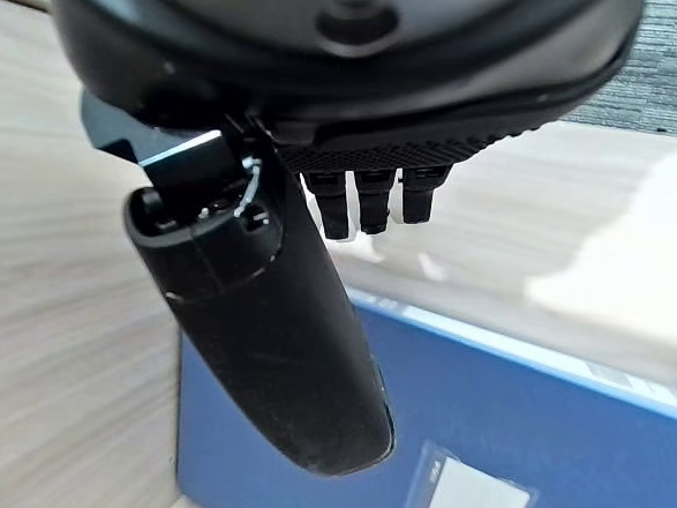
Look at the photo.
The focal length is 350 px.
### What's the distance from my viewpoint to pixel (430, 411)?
22.9 cm.

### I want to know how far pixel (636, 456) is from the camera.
19.0 cm.

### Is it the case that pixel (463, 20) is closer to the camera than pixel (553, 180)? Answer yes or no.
Yes.

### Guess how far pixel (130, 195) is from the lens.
6.1 cm.

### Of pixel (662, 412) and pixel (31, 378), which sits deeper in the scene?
Pixel (31, 378).

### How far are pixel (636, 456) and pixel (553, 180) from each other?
16.1 cm.

